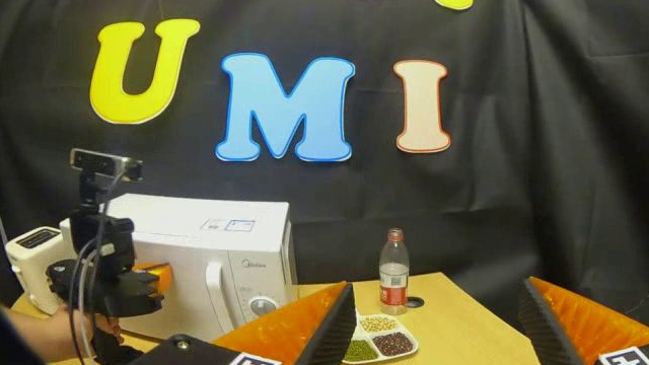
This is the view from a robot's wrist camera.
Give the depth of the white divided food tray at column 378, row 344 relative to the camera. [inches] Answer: approximately 19.9 in
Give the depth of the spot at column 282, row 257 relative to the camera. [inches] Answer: approximately 19.0 in
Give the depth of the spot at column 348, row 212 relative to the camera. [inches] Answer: approximately 32.7 in
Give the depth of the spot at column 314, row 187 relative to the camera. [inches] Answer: approximately 32.0 in
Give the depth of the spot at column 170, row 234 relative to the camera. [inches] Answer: approximately 19.0 in
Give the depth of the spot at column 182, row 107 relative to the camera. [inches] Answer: approximately 28.9 in
